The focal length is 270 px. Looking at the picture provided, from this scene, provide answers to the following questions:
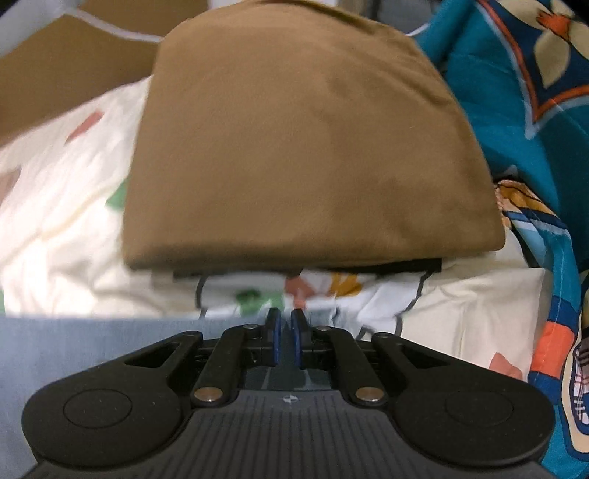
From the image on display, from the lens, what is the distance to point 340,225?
0.492 ft

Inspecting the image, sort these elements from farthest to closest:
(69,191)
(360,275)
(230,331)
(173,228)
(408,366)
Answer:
(69,191), (360,275), (173,228), (230,331), (408,366)

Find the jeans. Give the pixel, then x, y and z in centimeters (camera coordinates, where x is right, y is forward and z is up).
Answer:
[74,349], at (-15.7, 14.1, -7.2)

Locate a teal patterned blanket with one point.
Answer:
[533,92]

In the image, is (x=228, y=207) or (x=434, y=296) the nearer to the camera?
(x=228, y=207)

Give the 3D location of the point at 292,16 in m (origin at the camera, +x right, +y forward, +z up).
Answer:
(0.000, 0.204, 0.236)

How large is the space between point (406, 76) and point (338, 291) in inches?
7.78

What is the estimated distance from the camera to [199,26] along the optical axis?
0.176 meters

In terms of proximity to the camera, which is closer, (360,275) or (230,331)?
(230,331)

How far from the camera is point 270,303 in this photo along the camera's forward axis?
0.175 metres

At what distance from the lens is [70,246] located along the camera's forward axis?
7.41 inches

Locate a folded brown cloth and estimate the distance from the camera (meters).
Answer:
[302, 147], 0.155 meters

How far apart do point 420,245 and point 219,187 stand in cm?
12.5

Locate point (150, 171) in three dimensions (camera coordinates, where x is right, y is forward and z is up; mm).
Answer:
(-86, 146, 47)

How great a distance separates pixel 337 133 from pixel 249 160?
0.059 meters

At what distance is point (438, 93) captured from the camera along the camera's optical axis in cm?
19.5

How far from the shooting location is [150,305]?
170 millimetres

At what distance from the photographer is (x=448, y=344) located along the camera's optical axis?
144mm

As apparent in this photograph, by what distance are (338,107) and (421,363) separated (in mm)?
161

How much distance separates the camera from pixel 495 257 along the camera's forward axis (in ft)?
0.609
